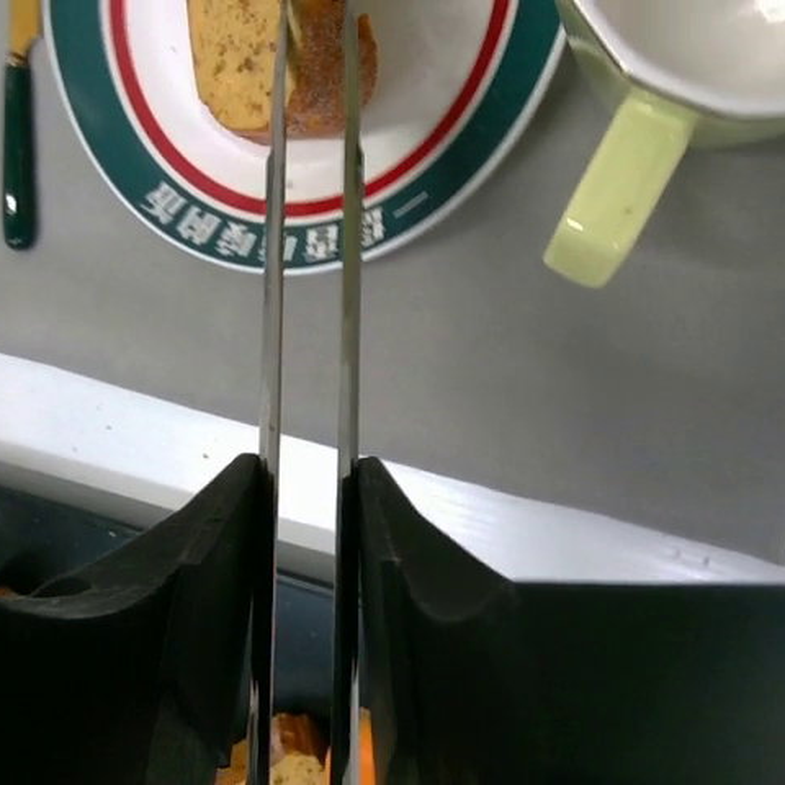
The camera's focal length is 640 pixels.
1. What forward distance along the gripper's axis separates the fingertips from the mug at column 712, row 49? In metres, please.
Looks like 0.121 meters.
2. What's the left-right separation from the fingertips to the mug at column 712, row 49? In metres, please.
My estimate is 0.120 meters right.
